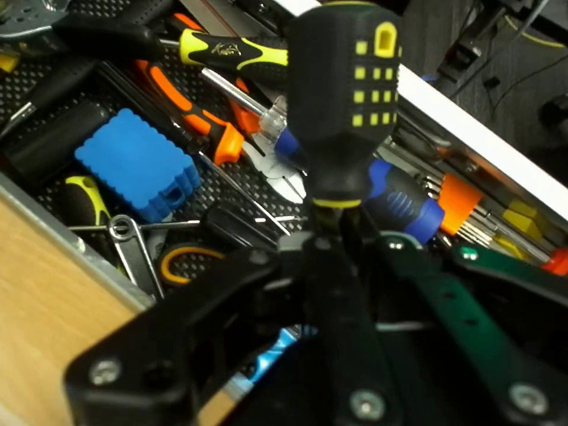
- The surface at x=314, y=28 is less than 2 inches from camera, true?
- no
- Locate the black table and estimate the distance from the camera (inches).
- not in view
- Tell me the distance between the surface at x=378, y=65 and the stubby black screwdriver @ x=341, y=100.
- approximately 0.6 inches
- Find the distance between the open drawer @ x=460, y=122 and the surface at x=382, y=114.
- approximately 9.2 inches
